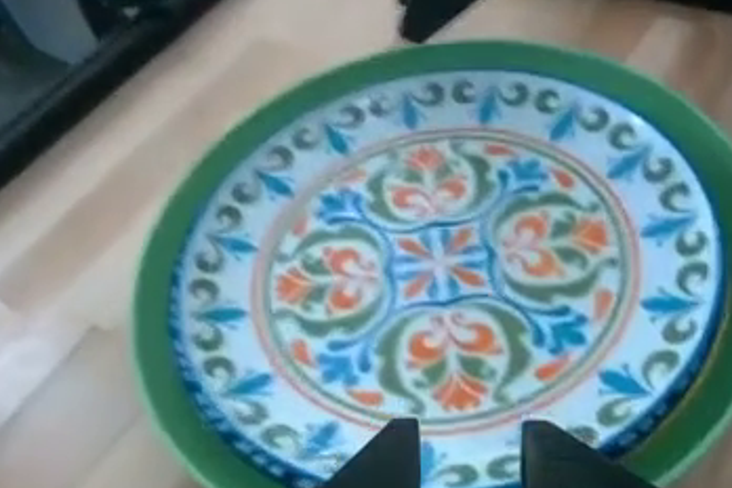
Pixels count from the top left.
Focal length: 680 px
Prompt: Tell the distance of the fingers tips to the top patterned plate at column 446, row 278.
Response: 15.8 centimetres.

